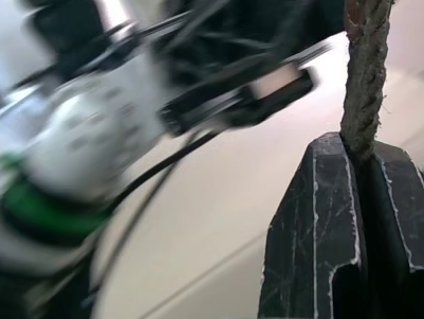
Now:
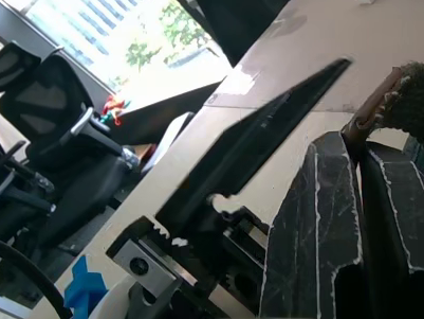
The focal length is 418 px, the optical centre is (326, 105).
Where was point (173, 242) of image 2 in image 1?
moved
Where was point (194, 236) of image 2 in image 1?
moved
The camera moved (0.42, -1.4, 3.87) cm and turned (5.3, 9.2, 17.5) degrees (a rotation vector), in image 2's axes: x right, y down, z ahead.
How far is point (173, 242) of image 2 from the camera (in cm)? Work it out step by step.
Match in image 1: it moved, so can't triangulate
Estimated depth ≈ 14.2 cm
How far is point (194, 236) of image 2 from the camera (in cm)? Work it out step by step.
Match in image 1: it moved, so can't triangulate
Estimated depth ≈ 14.3 cm
